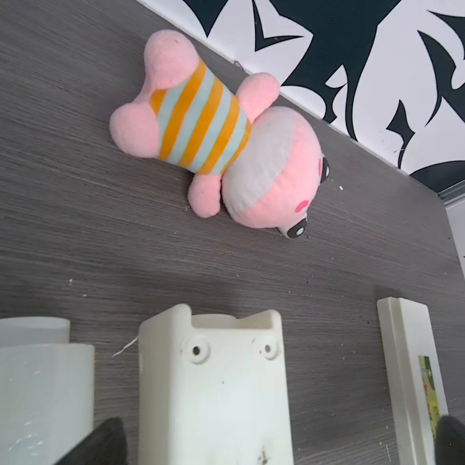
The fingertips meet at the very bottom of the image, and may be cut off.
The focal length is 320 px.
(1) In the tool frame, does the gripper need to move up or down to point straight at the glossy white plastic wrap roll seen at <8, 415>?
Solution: down
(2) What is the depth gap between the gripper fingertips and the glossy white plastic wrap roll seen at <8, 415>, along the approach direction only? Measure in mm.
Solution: 30mm
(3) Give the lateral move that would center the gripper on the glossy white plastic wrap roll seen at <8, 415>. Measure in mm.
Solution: 112mm to the left
